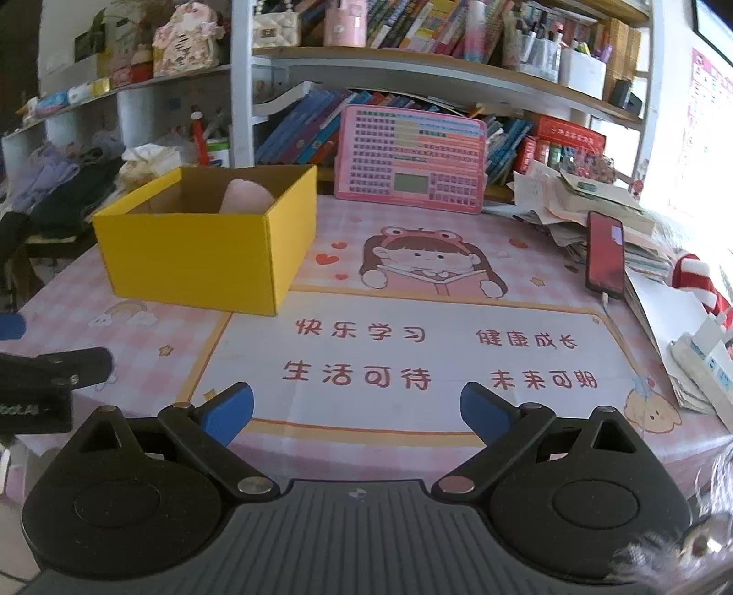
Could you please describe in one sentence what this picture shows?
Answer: A black gripper with blue-tipped fingers faces a desk with a pink and white mat, a yellow open box, a phone, stacks of paper and shelves full of books.
Is the point at <309, 235> less than 90 centimetres away from where the picture was taken?
Answer: yes
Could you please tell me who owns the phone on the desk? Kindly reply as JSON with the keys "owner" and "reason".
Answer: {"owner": null, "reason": "The photo does not show who owns the phone, so I can't tell."}
Which object, the red phone located at <604, 256> or the point at <161, 56>, has more distance to the camera?
Answer: The point at <161, 56> is further away.
What distance separates the pink keyboard toy located at <409, 160> from the camera?
Answer: Approximately 66.3 centimetres.
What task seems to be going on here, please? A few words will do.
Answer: Possibly tidying a desk, though it's unclear.
How far is the point at <565, 218> from me, looking through this camera?
Answer: Looks like 49.9 centimetres.
